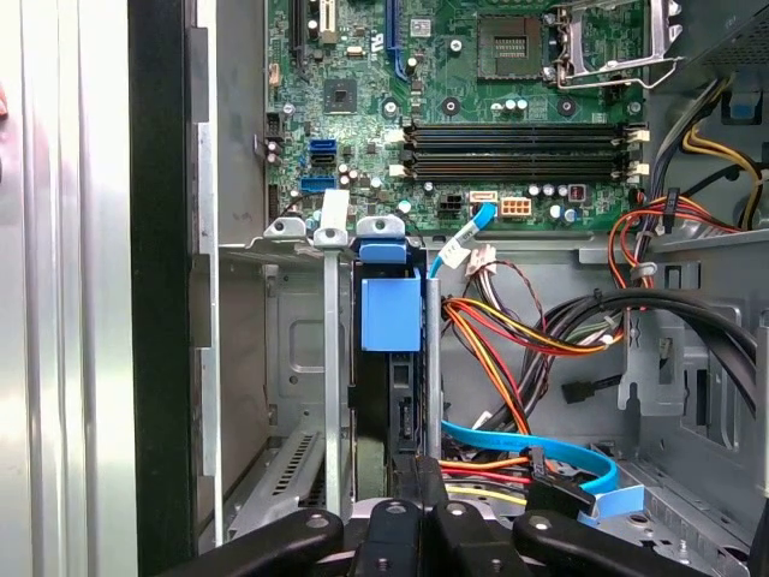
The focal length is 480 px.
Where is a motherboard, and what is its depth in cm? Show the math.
Pixel: (425, 107)
Edge pixels: (267, 116), (643, 116)
Size in pixels = 643 - 267 = 376 px
Physical size ≈ 24.2 cm
Distance = focal length * physical size / size in pixels = 480 * 24.2 / 376 = 30.9 cm
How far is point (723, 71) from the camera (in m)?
0.282
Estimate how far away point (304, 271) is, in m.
0.324
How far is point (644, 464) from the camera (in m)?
0.301
